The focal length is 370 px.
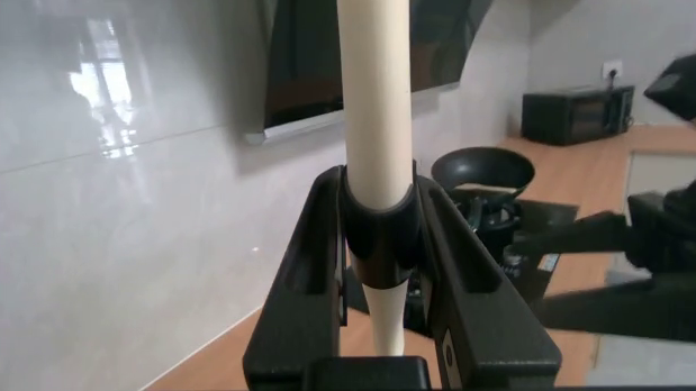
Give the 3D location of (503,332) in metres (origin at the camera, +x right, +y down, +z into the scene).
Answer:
(0.028, 0.025, 0.065)

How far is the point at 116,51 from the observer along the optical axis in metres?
0.524

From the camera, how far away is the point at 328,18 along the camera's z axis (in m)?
0.563

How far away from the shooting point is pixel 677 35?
1.348 metres

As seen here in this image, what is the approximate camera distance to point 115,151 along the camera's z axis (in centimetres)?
54.1

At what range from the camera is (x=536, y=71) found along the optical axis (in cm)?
162.6

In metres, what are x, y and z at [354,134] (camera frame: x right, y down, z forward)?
(0.001, -0.013, 0.080)

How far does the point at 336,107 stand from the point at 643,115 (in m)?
1.464

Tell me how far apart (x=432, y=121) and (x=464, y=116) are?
216 mm

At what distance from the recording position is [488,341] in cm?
6.3

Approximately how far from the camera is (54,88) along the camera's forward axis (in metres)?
0.475

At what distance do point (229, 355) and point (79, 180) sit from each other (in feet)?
1.232

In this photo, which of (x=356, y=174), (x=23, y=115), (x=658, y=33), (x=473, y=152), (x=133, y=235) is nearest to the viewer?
(x=356, y=174)

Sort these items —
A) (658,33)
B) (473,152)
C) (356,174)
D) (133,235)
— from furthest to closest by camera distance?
(658,33) > (473,152) > (133,235) > (356,174)

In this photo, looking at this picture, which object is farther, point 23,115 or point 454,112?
point 454,112

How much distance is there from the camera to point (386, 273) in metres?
0.101

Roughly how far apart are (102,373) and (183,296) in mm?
161

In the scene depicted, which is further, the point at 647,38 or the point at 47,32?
the point at 647,38

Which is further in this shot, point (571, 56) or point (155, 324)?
point (571, 56)

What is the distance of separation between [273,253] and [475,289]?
781 millimetres

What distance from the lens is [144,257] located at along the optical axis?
59.7cm

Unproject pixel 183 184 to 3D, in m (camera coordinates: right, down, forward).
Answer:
(-0.282, -0.018, 0.634)

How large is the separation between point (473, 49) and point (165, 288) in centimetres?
115.3
